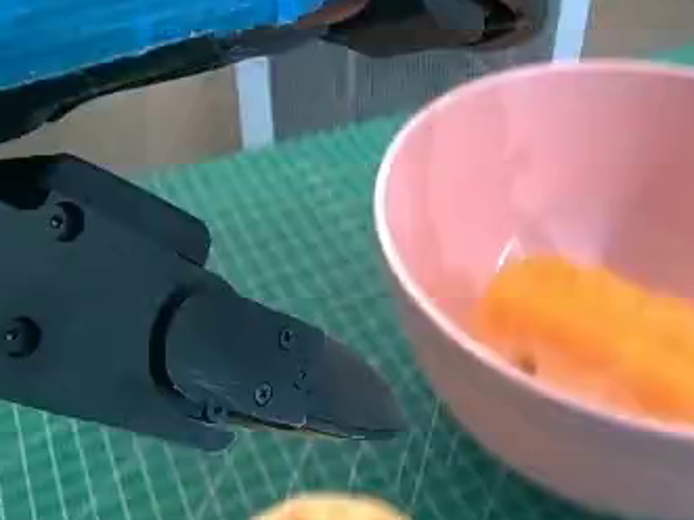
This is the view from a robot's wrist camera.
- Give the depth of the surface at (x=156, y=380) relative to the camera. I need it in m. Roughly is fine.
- 0.10 m.
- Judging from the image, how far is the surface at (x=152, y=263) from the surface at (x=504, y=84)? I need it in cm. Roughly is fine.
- 25 cm.
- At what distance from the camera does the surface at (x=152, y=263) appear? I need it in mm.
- 97 mm.
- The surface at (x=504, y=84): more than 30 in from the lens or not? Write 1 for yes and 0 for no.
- 0
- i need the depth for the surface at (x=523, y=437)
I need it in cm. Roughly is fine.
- 23 cm.
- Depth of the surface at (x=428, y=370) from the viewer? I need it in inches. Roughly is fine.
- 10 in.
